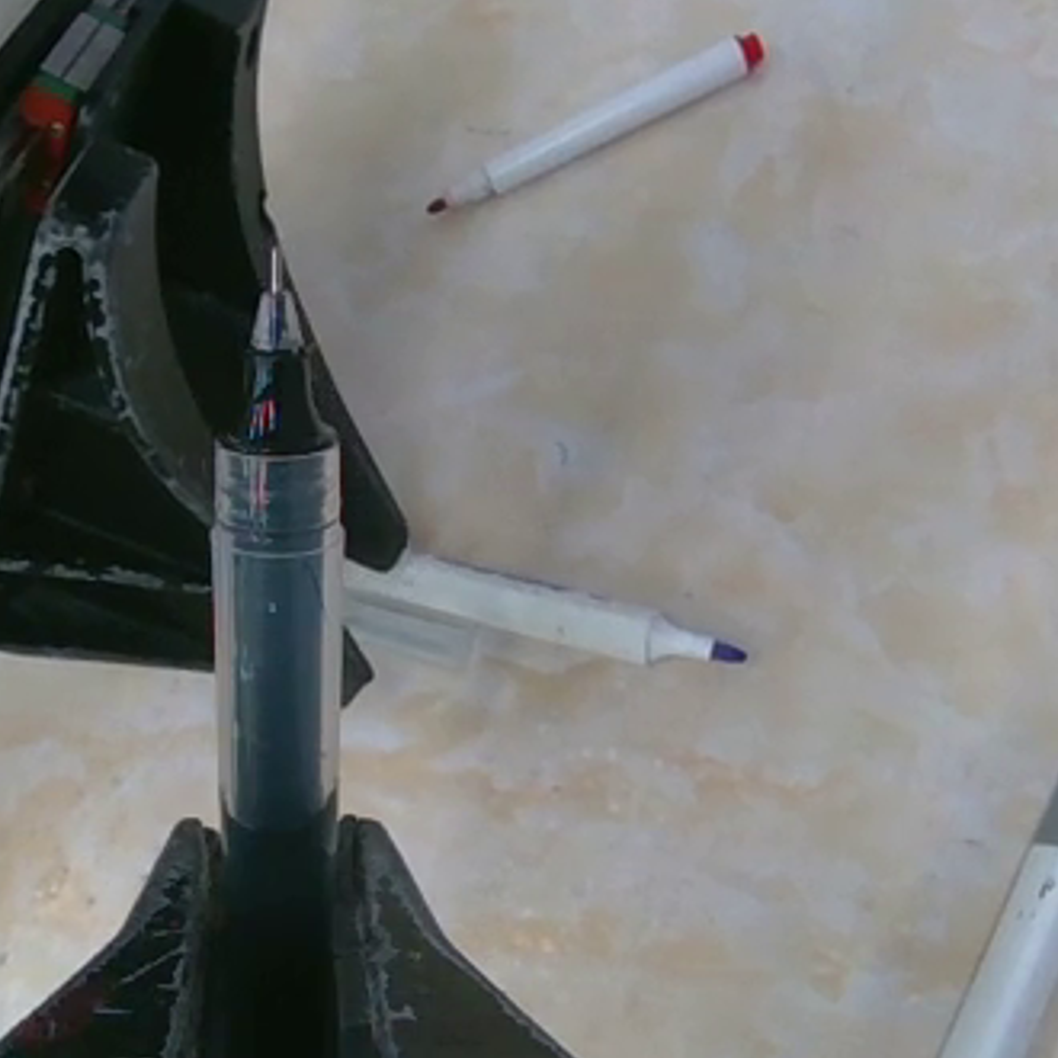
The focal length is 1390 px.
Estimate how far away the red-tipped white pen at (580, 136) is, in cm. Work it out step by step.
Real size ≈ 8.8 cm
Edges: (432, 211), (761, 46)
Size in the image = sqrt((761 - 432)^2 + (211 - 46)^2) = 368 px
Depth = focal length * real size / size in the image = 1390 * 8.8 / 368 = 33.2 cm
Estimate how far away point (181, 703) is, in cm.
34.5
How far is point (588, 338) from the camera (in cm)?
33.4
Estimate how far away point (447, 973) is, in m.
0.101
